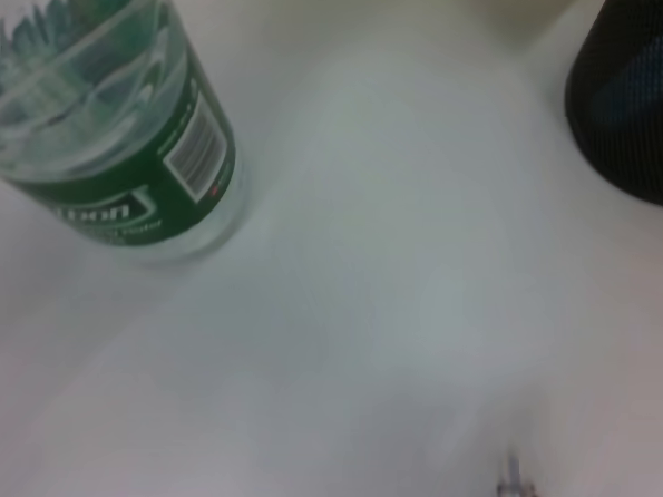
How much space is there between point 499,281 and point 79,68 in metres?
0.145

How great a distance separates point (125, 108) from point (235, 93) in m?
0.109

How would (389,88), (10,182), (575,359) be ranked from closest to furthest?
1. (10,182)
2. (575,359)
3. (389,88)

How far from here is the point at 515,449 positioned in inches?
8.14

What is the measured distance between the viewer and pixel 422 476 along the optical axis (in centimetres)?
20.6

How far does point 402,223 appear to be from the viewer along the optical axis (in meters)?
0.231

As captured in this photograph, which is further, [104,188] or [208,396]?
[208,396]

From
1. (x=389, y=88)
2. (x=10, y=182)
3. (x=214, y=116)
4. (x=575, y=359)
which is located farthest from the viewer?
(x=389, y=88)

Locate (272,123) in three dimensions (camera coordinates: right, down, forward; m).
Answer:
(-0.021, -0.046, 0.246)

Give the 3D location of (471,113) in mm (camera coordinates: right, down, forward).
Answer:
(50, -49, 241)

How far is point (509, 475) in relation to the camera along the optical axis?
20.5cm

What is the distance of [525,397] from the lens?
0.211 meters

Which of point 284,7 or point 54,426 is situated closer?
point 54,426

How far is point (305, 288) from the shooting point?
0.227 metres

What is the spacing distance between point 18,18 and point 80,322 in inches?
5.09

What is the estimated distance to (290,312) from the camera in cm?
22.5

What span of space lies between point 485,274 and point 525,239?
0.019 meters

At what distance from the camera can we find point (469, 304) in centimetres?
22.1

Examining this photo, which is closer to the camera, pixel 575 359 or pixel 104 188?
pixel 104 188

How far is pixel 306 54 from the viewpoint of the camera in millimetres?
254

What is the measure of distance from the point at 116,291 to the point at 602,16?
0.589ft

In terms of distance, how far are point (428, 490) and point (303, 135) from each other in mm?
127

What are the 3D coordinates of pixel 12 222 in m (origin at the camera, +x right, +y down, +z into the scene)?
(-0.111, -0.009, 0.241)
